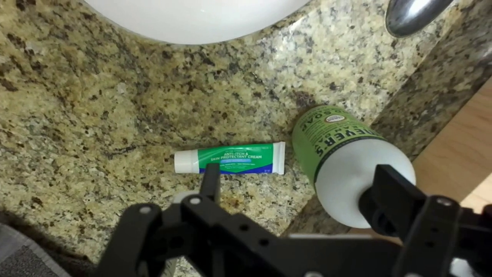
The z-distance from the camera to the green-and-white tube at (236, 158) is 0.295 meters.
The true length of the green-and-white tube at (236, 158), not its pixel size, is 0.116 meters.
